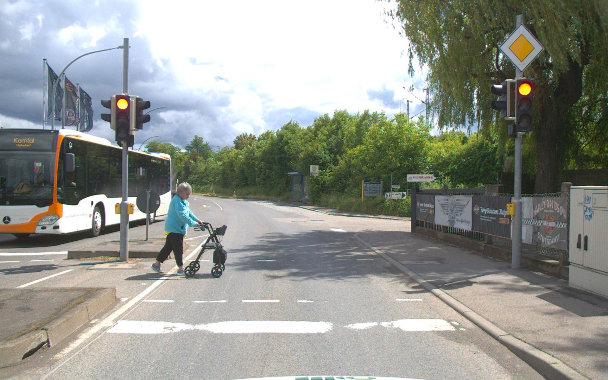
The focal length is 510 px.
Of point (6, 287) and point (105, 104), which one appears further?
point (105, 104)

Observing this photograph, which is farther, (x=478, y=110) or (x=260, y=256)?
(x=478, y=110)

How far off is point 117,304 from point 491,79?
14434mm

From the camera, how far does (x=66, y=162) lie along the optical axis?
528 inches

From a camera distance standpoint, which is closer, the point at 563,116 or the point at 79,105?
the point at 563,116

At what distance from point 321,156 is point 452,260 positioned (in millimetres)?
36017

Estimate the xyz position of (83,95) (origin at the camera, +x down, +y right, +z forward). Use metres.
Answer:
(-6.02, -15.55, 35.24)

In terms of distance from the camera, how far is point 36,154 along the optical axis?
43.4ft

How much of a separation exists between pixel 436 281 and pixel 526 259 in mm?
2336

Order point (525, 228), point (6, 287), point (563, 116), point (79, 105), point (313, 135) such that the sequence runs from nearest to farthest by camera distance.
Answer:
point (6, 287) < point (525, 228) < point (563, 116) < point (79, 105) < point (313, 135)

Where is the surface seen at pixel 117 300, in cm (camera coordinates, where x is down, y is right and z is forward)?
(140, -248, 660)

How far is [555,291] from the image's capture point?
6.95 meters

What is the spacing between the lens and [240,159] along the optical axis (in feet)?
260

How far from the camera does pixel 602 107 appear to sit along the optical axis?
20.0 metres

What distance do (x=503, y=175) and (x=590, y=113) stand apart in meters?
3.92

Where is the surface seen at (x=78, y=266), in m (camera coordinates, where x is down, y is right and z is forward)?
(1.43, -4.34, 9.64)

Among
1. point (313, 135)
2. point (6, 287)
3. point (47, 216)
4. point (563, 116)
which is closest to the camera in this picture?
point (6, 287)

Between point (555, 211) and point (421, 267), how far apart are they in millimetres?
2480

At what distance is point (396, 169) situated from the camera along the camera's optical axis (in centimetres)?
3646

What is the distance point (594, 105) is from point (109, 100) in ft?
59.4

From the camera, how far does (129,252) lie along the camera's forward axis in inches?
404

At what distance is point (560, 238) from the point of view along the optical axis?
8270mm

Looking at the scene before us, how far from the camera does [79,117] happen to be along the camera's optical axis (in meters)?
32.5
